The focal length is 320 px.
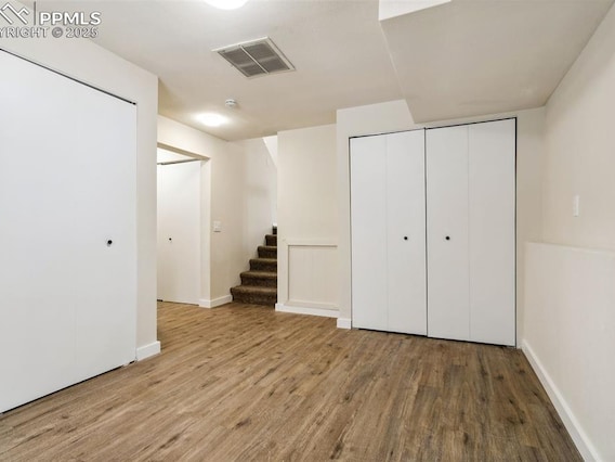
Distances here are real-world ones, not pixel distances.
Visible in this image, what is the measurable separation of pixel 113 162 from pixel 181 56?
1.01 metres

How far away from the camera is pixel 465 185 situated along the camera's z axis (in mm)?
3149

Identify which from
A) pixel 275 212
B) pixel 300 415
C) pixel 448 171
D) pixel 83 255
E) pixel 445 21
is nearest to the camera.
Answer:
pixel 445 21

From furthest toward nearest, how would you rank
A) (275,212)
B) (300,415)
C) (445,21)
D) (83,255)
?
(275,212) > (83,255) > (300,415) > (445,21)

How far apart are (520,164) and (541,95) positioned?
2.03ft

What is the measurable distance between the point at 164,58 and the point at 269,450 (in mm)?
2866

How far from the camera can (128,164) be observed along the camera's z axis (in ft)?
8.77

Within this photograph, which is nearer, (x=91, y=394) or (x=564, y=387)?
(x=564, y=387)

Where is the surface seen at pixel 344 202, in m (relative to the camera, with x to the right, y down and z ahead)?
(0.44, -0.34, 3.72)

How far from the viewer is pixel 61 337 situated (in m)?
2.22

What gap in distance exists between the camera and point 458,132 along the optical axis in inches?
125

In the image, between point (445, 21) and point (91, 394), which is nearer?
point (445, 21)

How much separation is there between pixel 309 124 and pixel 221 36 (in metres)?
2.07

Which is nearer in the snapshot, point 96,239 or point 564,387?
point 564,387

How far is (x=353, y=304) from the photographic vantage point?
12.1 feet

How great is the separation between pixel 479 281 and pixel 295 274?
2349 mm

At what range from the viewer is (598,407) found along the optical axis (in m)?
1.42

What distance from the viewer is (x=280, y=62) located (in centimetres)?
263

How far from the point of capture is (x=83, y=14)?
2.11m

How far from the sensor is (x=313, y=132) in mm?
4401

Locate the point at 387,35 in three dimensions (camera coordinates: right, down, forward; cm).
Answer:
(43, -106, 171)

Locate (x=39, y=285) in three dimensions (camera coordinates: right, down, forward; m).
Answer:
(-1.75, 0.36, 2.11)

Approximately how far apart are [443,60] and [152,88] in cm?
243
